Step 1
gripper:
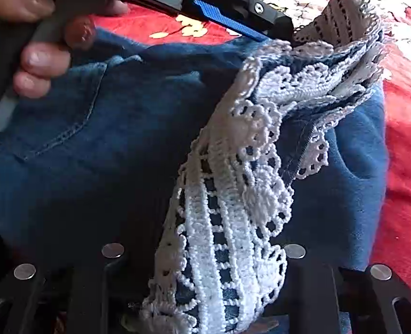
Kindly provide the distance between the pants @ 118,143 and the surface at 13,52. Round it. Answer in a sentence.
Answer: The real-world distance between the pants @ 118,143 and the surface at 13,52 is approximately 8 cm.
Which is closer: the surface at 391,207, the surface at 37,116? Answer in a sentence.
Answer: Of the surface at 391,207 and the surface at 37,116, the one in front from the camera's view is the surface at 391,207.
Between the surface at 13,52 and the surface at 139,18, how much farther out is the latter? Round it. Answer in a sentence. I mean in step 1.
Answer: The front-to-back separation from the surface at 13,52 back to the surface at 139,18 is 18 cm.
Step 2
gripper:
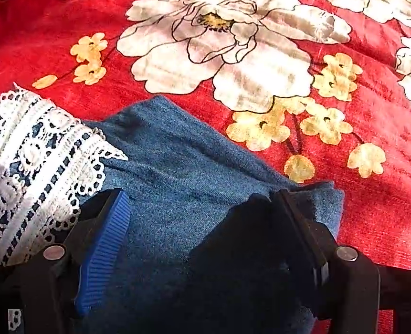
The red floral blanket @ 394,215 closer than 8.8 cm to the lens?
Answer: No
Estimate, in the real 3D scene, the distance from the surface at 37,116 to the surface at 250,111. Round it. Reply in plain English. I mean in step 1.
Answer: Straight-line distance, the surface at 37,116 to the surface at 250,111: 17 cm.
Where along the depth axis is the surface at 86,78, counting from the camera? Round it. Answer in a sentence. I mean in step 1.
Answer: The surface at 86,78 sits 20 cm from the camera.
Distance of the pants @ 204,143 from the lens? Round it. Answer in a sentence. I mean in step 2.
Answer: Seen from the camera, the pants @ 204,143 lie at a depth of 13 cm.
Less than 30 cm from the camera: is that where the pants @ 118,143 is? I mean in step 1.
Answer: Yes
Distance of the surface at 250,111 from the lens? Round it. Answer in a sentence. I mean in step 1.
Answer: The surface at 250,111 sits 8 cm from the camera.
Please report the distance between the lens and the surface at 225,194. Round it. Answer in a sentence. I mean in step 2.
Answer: From the lens, the surface at 225,194 is about 12 cm away.
